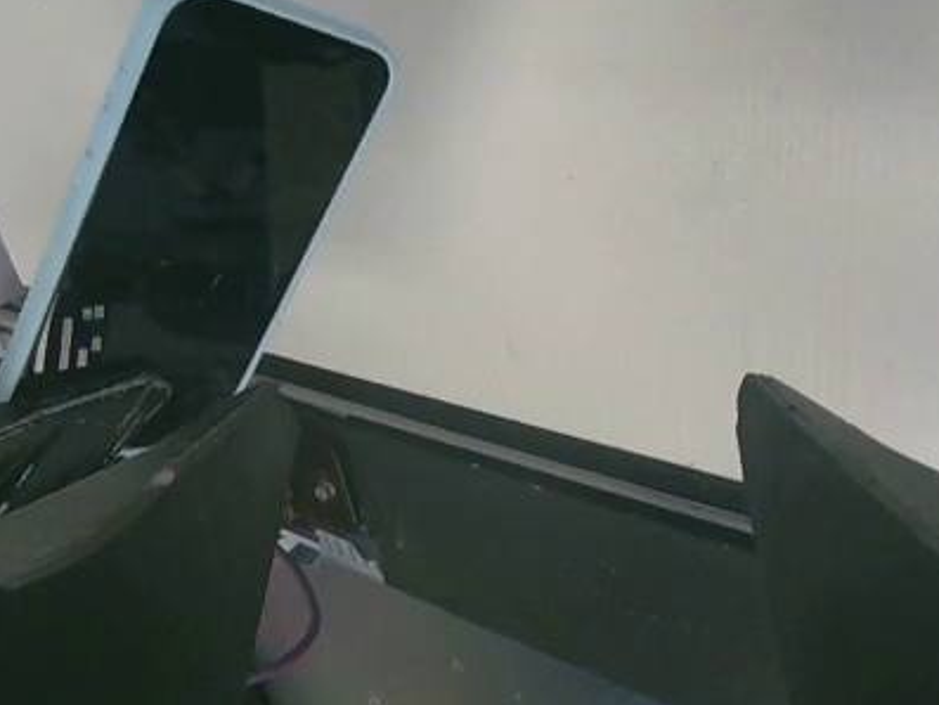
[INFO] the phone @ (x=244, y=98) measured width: 75 mm
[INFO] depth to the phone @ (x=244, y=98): 258 mm
